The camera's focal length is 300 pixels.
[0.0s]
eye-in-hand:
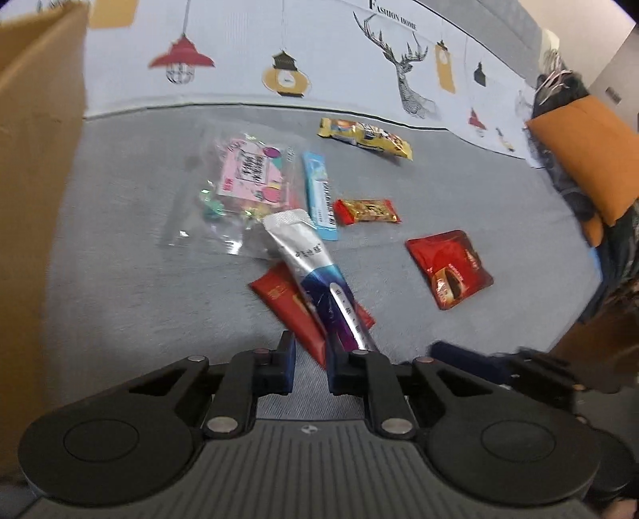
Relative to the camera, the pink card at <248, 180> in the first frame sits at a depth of 0.218 metres.
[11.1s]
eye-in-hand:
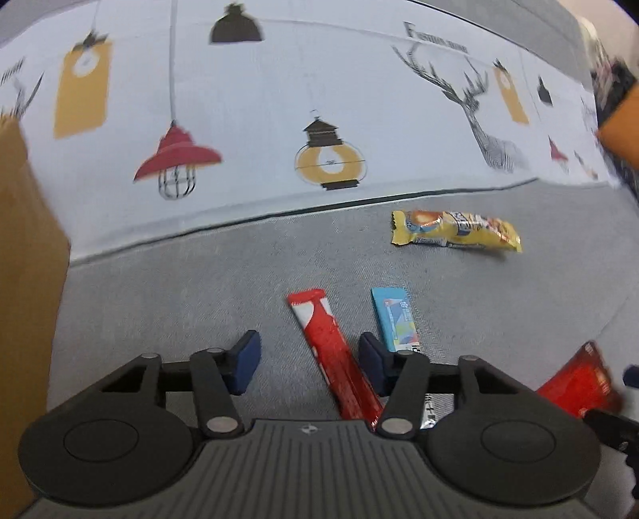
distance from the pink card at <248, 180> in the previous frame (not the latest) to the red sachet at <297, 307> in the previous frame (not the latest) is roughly 0.105 metres
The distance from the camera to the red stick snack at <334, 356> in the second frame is 0.158 metres.
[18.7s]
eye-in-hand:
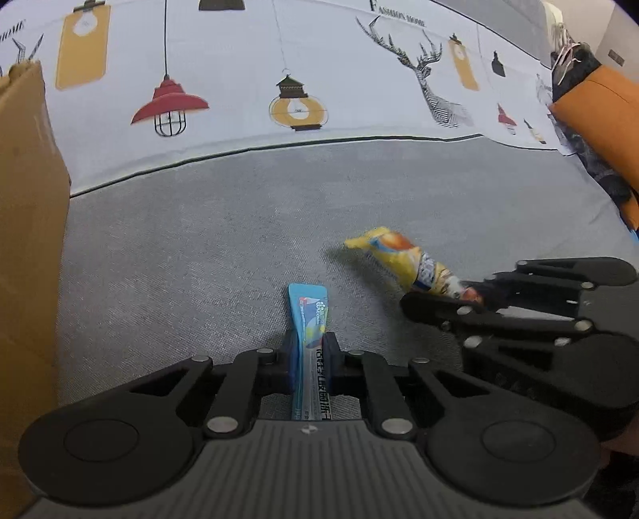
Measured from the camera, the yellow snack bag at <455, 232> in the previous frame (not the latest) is 0.217 metres away.
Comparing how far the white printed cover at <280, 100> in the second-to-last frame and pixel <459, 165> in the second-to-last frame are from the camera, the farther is pixel <459, 165> in the second-to-last frame.
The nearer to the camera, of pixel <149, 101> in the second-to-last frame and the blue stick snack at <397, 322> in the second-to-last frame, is the blue stick snack at <397, 322> in the second-to-last frame.
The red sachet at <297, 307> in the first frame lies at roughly 0.191 metres from the camera.
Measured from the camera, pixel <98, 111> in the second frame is 0.196 metres away.
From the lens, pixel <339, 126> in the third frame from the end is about 0.320 metres away.
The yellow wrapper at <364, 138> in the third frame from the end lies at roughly 0.328 metres from the camera.
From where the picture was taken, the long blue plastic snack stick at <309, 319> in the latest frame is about 0.161 metres away.
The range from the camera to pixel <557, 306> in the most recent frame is 0.133 metres.
